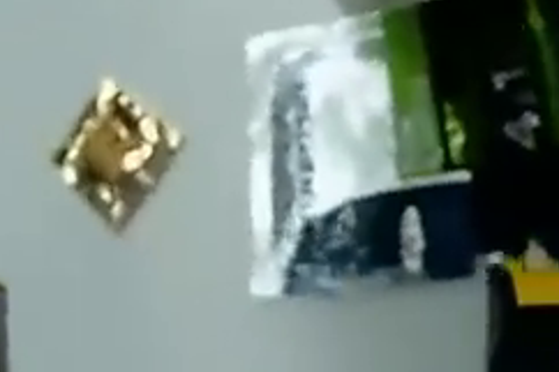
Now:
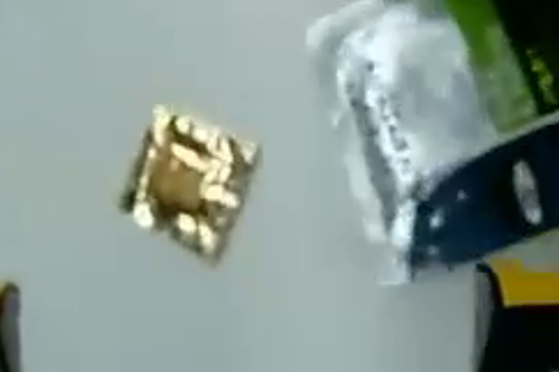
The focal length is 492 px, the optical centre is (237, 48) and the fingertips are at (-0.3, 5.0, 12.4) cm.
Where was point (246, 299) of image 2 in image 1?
[136, 273]
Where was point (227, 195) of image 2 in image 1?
[144, 173]
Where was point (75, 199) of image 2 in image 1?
[12, 152]
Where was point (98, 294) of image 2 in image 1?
[13, 240]
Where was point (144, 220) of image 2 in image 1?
[69, 178]
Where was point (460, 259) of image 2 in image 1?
[336, 286]
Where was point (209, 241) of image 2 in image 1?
[118, 210]
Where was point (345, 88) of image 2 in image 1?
[270, 103]
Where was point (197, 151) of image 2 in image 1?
[130, 127]
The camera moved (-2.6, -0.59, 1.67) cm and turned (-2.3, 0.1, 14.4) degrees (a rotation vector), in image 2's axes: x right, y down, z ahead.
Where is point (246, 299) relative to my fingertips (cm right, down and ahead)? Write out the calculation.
Same point in image 1: (136, 273)
Lens distortion: too large to triangulate
Depth ≈ 20.5 cm
Right of the camera ≈ 0.4 cm
Down from the camera ≈ 11.5 cm
From the fingertips = (right, down, depth) - fingertips = (0.4, 11.5, 20.5) - (-0.3, 5.0, 12.4) = (0.7, 6.5, 8.1) cm
Between the fingers? no
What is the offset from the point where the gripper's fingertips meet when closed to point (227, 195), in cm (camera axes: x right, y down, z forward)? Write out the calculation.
Same point in image 1: (144, 173)
Lens distortion: small
Corrected for the turn = (144, 173) rotated by (2.3, -0.1, -14.4) degrees = (175, 171)
Shift in x = 175 - 227 = -52 px
Pixels from centre = 175 - 237 = -62 px
Depth = (focal length * move right - pixels from centre * move ahead) / shift = (492 * (-2.6) - (-62) * 1.67) / (-52) = (-1279.2 - (-103.54)) / (-52) = -1175.66 / (-52) = 22.6 cm
Right of the camera ≈ -0.5 cm
Down from the camera ≈ 7.0 cm
From the fingertips = (right, down, depth) - fingertips = (-0.5, 7.0, 22.6) - (-0.3, 5.0, 12.4) = (-0.2, 2.0, 10.2) cm
Between the fingers? no
